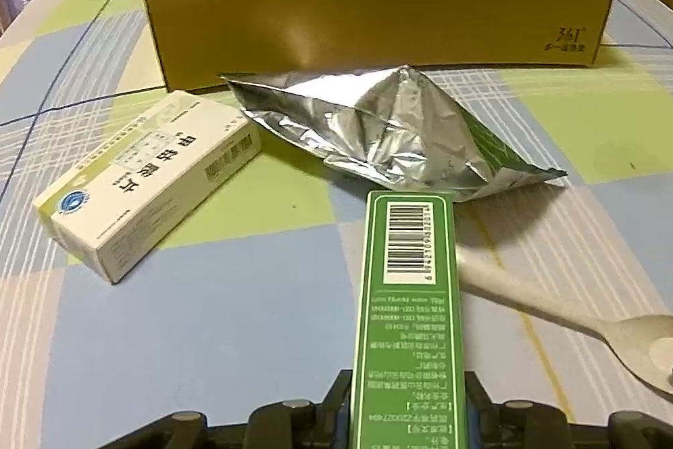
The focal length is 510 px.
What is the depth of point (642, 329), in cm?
21.8
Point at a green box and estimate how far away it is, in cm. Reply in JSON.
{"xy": [410, 344], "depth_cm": 13.6}
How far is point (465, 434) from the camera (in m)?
0.117
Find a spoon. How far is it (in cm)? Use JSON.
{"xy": [589, 320], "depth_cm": 22.1}
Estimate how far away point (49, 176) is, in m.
0.266
